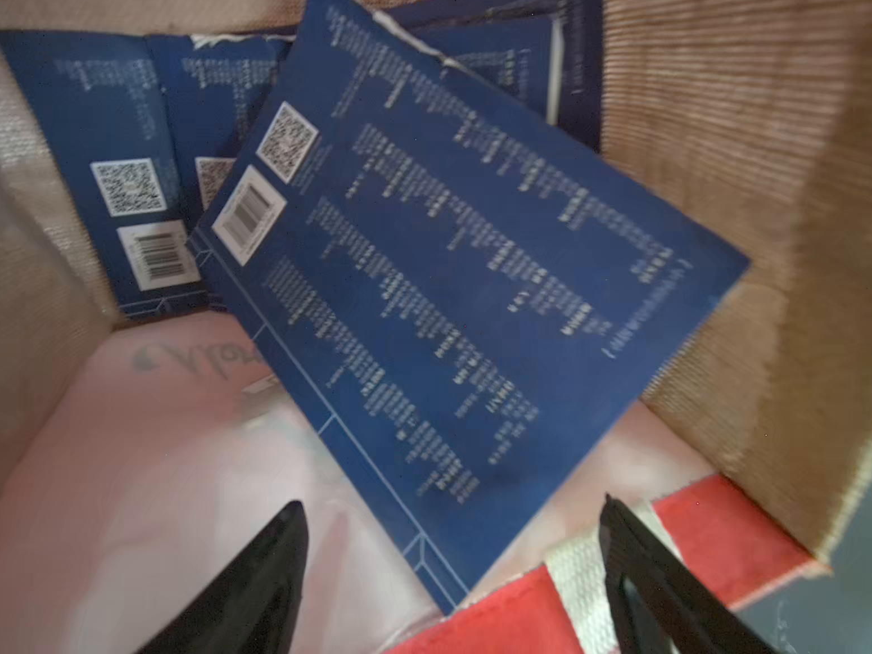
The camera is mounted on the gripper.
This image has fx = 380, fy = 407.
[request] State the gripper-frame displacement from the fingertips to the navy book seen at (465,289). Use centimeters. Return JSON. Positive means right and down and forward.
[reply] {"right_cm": 0.5, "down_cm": -3.3, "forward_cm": 6.2}
